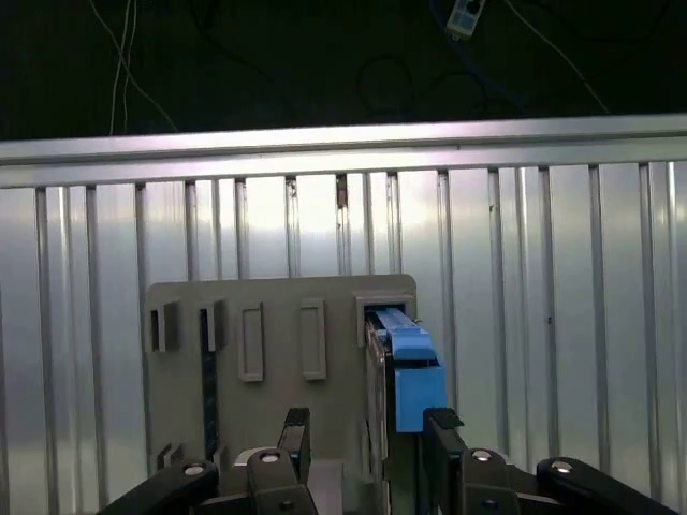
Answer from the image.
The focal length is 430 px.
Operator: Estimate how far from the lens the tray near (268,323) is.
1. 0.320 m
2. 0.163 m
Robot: 1. 0.320 m
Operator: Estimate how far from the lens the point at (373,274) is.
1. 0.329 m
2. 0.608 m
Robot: 1. 0.329 m
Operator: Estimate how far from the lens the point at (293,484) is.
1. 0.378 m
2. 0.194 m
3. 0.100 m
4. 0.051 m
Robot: 3. 0.100 m
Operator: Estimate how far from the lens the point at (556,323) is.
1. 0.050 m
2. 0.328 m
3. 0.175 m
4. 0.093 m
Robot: 2. 0.328 m
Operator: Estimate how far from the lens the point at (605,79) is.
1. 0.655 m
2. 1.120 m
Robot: 2. 1.120 m
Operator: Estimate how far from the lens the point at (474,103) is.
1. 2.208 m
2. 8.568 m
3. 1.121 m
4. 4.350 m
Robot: 3. 1.121 m
